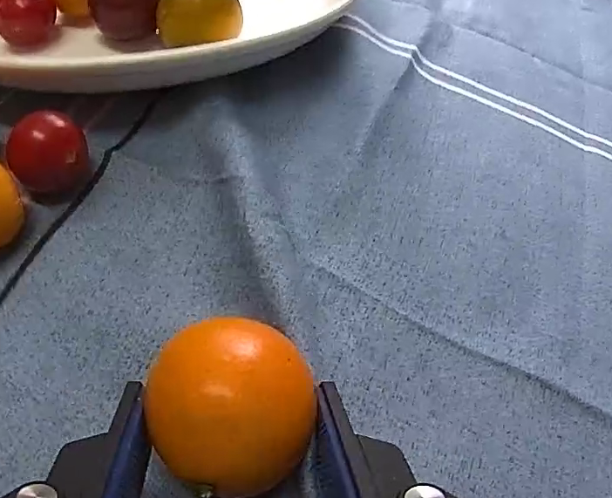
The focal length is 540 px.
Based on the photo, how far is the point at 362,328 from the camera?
0.514 ft

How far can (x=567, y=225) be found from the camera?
203 mm

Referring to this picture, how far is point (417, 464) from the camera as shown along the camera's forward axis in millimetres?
132

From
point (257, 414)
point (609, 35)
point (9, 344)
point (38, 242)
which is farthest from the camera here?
point (609, 35)

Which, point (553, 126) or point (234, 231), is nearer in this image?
point (234, 231)

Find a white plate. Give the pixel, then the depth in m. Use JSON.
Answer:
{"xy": [300, 35], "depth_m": 0.206}

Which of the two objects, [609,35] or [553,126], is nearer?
[553,126]

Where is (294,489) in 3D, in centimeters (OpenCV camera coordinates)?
(-0.2, 5.9, 12.4)

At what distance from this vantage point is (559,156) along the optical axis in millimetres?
233

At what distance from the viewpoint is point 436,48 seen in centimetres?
28.1

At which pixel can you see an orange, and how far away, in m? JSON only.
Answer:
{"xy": [230, 410], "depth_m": 0.102}

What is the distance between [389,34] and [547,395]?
203 mm

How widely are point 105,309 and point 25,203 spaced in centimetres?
5.7

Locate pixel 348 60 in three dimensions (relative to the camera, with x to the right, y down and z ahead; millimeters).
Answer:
(22, -90, 247)

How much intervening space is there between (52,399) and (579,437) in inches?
6.06

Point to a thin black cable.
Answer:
(21, 270)

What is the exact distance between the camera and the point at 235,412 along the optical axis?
10.2 cm

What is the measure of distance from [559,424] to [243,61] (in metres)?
0.174

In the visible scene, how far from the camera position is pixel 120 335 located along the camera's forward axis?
145 mm

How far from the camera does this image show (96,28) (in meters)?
0.237
